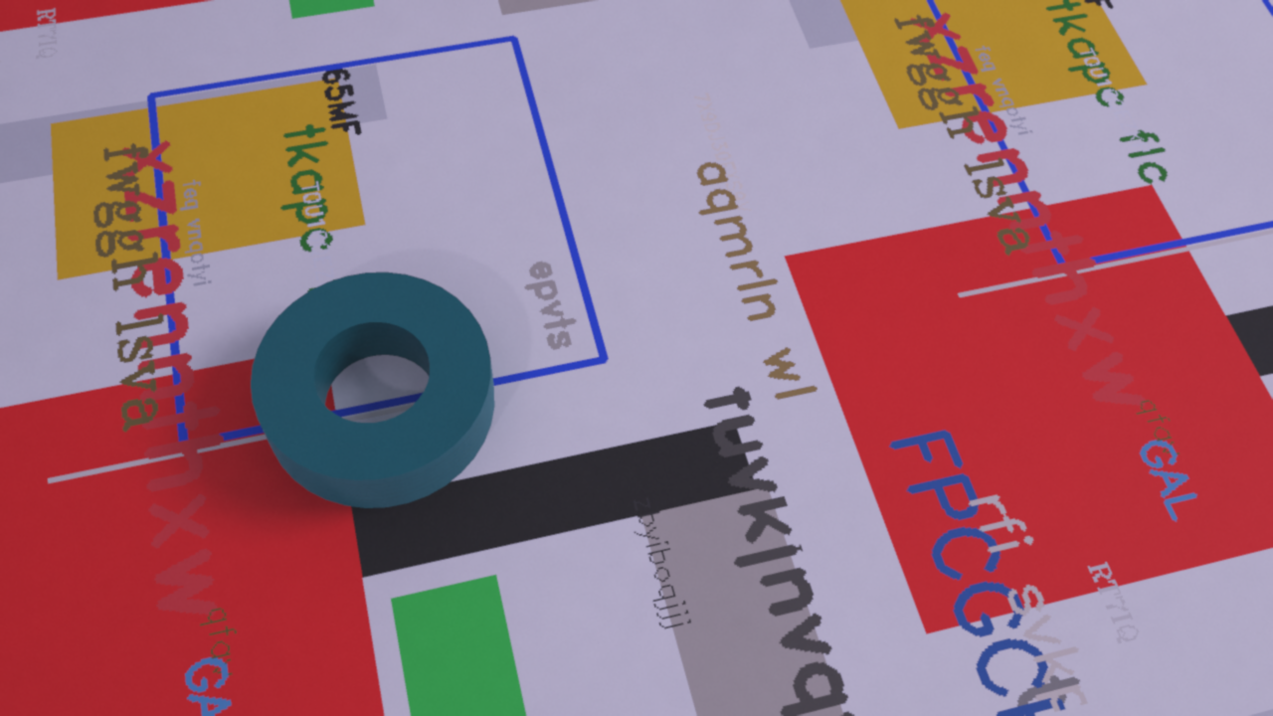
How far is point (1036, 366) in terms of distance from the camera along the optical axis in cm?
38.3

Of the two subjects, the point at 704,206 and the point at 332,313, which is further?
the point at 704,206

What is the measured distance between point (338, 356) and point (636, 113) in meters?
0.133

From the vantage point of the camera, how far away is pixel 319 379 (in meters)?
0.358

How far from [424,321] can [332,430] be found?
0.041 m

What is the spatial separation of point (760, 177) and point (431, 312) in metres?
0.122

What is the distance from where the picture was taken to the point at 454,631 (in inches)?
13.18

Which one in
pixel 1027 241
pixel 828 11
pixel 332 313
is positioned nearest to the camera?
pixel 332 313

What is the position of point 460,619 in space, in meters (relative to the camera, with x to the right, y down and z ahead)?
(-0.047, 0.070, 0.337)

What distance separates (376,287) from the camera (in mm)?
364

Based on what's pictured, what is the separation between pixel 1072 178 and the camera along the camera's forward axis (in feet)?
1.377

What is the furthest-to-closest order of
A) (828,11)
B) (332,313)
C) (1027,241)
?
1. (828,11)
2. (1027,241)
3. (332,313)

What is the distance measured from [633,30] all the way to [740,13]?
1.56 inches

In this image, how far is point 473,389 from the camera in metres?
0.349

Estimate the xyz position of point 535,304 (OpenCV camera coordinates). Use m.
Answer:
(-0.031, -0.016, 0.386)

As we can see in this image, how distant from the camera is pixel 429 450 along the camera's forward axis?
33.9 cm

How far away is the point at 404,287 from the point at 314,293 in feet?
0.083

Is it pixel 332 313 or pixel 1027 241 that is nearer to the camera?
pixel 332 313

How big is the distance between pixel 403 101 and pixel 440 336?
0.347ft

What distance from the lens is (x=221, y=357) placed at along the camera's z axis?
0.372 meters

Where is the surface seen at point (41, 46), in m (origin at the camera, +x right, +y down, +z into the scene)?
(-0.202, -0.106, 0.428)

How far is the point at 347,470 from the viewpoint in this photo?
0.336 meters

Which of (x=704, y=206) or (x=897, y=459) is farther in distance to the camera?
(x=704, y=206)
